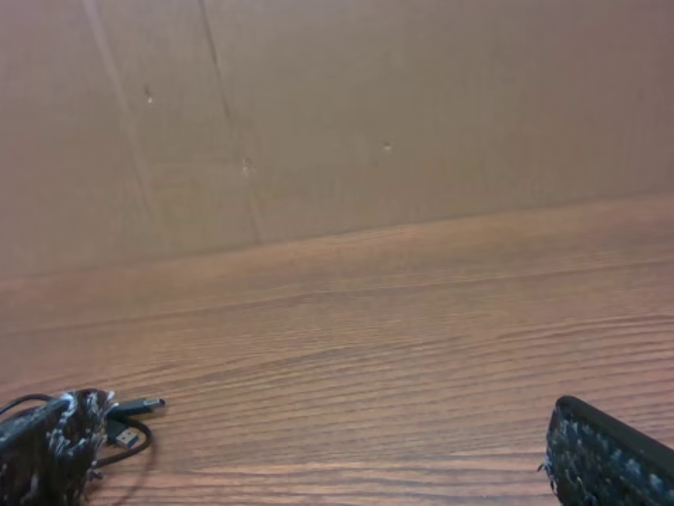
If I'm looking through this camera, how far away is the surface at (348,374) in cm? No need to be exact. Tell me briefly. -> Maybe 38 centimetres.
If I'm looking through this camera, how far away is the surface at (7,373) in cm? No need to be exact. Tell me briefly. -> Maybe 47 centimetres.
If I'm looking through this camera, how far away is the surface at (17,392) in cm? No need to be exact. Tell me briefly. -> Maybe 43 centimetres.
If I'm looking through this camera, how far away is the surface at (586,398) in cm? No need to be exact. Tell me briefly. -> Maybe 32 centimetres.
If I'm looking through this camera, how far away is the surface at (302,259) in cm? No need to be exact. Tell me briefly. -> Maybe 59 centimetres.
If I'm looking through this camera, how far away is the surface at (385,93) in cm? No need to be exact. Tell me briefly. -> Maybe 56 centimetres.
